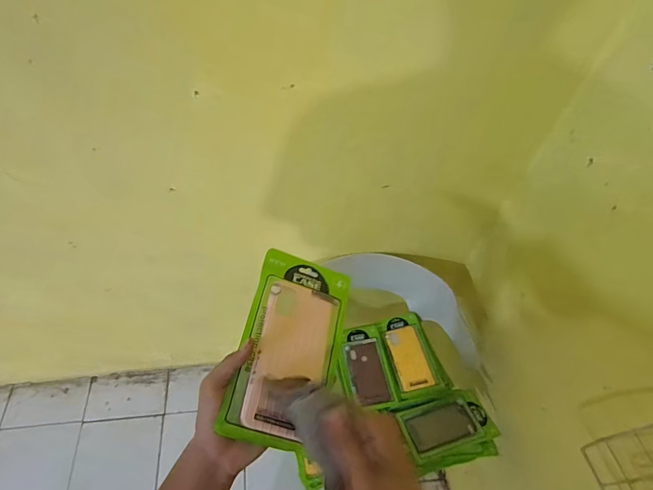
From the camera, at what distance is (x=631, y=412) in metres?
0.66

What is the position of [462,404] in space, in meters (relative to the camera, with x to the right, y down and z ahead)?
(0.324, 0.385, 0.942)

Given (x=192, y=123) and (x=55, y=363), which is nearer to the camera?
(x=192, y=123)

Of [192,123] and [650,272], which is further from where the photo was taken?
[192,123]

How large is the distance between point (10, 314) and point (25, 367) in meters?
0.23

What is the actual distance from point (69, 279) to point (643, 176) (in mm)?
1533

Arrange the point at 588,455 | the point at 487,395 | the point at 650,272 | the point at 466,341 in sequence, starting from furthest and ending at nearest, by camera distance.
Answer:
the point at 487,395 → the point at 466,341 → the point at 588,455 → the point at 650,272

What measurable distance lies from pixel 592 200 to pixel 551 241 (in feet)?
0.40

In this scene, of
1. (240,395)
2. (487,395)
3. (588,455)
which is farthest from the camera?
(487,395)

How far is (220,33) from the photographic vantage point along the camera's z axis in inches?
39.82

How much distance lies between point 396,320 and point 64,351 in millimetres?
1292

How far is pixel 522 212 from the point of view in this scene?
2.802ft

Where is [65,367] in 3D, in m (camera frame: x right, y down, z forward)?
(-1.044, 0.489, 1.435)

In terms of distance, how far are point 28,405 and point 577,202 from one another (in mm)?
1878

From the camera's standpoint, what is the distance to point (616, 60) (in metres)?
0.62

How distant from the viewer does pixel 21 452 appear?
1318mm

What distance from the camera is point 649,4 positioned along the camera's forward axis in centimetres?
56.1

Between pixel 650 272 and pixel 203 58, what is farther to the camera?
pixel 203 58

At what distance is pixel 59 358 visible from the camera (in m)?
1.43

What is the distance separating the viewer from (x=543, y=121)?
75.5cm

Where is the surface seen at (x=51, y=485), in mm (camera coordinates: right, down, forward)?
(-980, 857, 1276)

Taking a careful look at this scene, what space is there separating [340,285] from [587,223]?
19.66 inches

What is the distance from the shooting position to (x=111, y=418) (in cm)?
139.8
